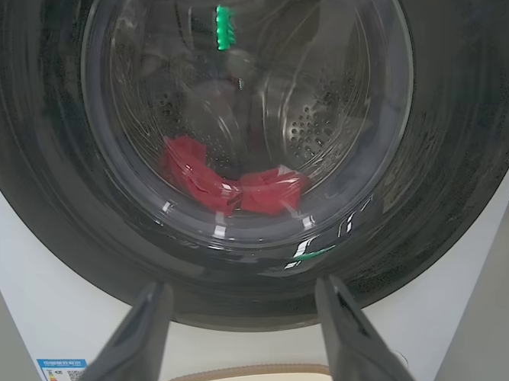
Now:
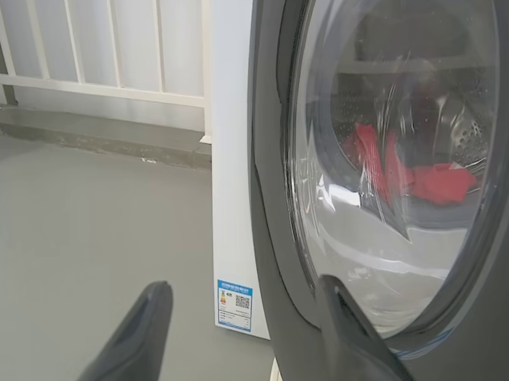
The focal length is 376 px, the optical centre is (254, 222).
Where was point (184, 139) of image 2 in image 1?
hidden
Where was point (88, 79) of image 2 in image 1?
out of view
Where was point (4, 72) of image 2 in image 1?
out of view
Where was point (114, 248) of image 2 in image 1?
out of view
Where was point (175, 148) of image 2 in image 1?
out of view
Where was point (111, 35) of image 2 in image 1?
out of view
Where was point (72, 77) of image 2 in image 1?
out of view
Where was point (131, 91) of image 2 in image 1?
out of view
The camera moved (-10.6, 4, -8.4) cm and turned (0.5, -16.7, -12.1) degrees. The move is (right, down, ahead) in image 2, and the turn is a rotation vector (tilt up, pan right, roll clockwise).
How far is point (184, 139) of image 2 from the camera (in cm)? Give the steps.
Match in image 1: hidden, so can't triangulate
Depth ~ 137.6 cm
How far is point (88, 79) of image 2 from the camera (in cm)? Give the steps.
Match in image 1: out of view, so can't triangulate
Depth ~ 141.5 cm
